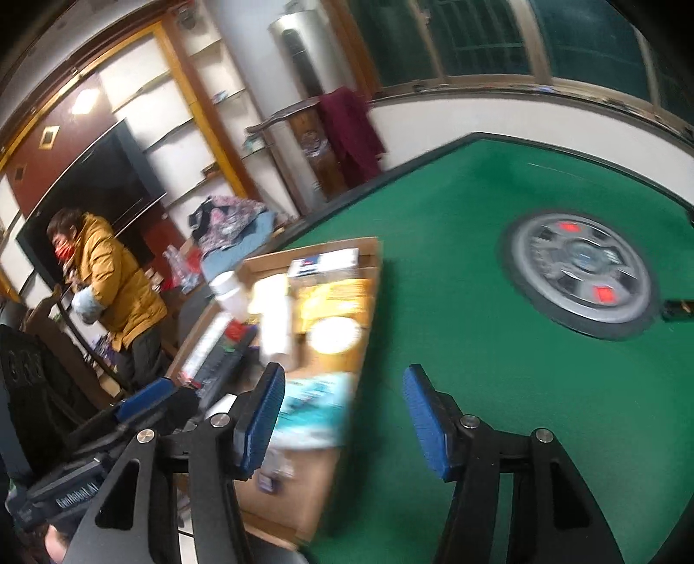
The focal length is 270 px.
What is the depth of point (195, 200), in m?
1.666
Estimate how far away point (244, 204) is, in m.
1.563
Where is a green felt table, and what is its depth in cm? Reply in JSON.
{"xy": [456, 269], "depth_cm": 27.8}
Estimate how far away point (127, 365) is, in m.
0.923
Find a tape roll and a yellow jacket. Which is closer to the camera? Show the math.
Tape roll: at (336, 334), depth ≈ 21.6 cm
Yellow jacket: at (113, 282), depth ≈ 81.4 cm
Compare the depths: 21.6 < 81.4
Closer to the camera: tape roll
